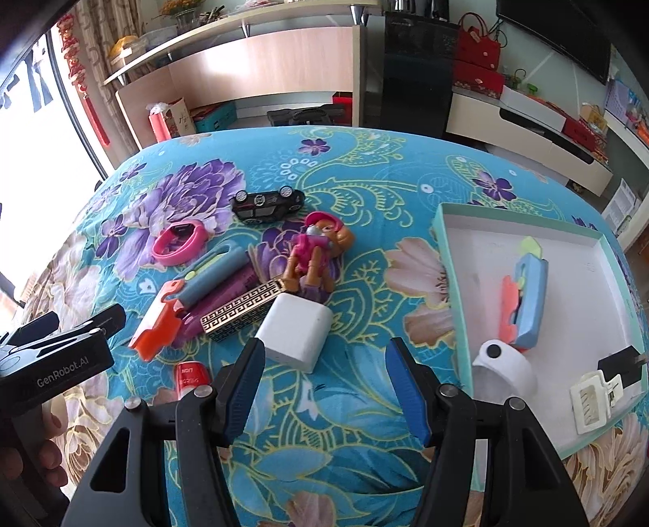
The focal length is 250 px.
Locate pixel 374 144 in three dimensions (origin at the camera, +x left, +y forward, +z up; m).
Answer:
(-0.068, 0.310, 0.164)

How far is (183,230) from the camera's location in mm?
232

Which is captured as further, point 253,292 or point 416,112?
point 416,112

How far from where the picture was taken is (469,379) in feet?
0.390

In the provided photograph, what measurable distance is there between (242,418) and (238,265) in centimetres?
14.0

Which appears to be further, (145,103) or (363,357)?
(145,103)

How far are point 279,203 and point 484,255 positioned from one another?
20.0 cm

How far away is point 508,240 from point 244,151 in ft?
1.192

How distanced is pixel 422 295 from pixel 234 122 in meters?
1.772

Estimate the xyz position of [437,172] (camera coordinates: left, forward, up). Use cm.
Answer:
(-14.1, 27.4, 11.5)

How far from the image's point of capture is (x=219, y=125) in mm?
1339

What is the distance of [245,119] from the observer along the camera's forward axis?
1470 millimetres

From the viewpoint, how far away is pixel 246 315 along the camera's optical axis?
0.170 meters

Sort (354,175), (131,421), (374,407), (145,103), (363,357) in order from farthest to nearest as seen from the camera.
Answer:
1. (145,103)
2. (354,175)
3. (363,357)
4. (374,407)
5. (131,421)

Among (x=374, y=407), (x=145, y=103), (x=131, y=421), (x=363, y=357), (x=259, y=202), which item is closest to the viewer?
(x=131, y=421)

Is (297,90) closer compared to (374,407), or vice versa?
(374,407)

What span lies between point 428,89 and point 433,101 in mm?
63

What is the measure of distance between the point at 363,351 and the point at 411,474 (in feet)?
0.313

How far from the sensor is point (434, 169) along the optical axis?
10.94 inches

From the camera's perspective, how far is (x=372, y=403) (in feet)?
0.461

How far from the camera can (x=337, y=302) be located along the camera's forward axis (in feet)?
0.626

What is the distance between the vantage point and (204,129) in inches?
48.88

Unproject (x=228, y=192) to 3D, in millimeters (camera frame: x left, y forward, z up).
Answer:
(116, 278, 88)
